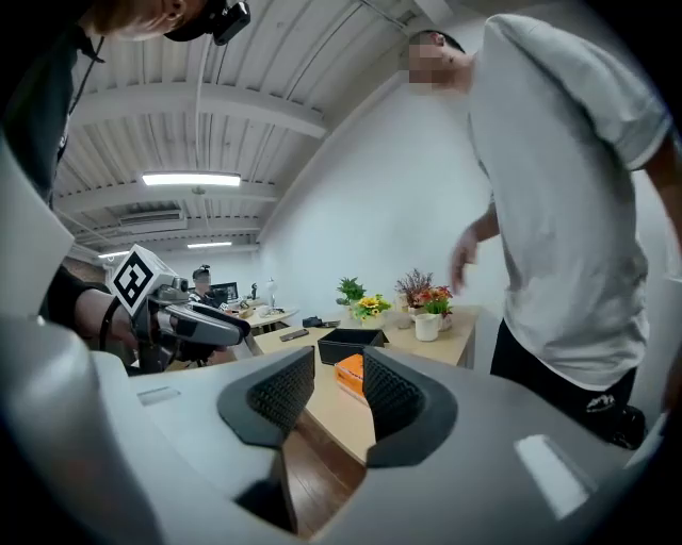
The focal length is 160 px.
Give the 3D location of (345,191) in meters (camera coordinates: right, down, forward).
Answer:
(0.050, -0.869, 1.677)

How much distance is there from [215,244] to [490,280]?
5.62 meters

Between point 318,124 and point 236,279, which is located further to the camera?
point 236,279

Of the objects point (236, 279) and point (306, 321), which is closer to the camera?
point (306, 321)

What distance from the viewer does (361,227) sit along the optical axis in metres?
1.56

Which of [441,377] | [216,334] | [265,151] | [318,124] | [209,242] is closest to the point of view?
[441,377]

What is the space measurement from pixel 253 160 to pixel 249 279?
3.77 m

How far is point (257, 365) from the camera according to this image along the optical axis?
0.07 m

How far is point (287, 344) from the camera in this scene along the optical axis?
0.77 meters

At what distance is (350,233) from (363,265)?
15.18 inches

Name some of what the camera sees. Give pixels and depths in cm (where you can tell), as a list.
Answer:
- orange box [350, 373]: 35.7 cm
- container [345, 342]

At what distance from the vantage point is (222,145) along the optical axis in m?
1.61

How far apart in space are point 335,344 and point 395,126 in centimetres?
168.1

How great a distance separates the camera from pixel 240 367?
0.06 m

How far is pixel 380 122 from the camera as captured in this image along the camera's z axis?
118.7 centimetres

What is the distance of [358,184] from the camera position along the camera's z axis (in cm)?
152.3

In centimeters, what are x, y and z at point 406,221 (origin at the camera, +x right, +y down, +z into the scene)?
(51.0, -37.0, 117.7)

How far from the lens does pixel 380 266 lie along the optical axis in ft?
4.67
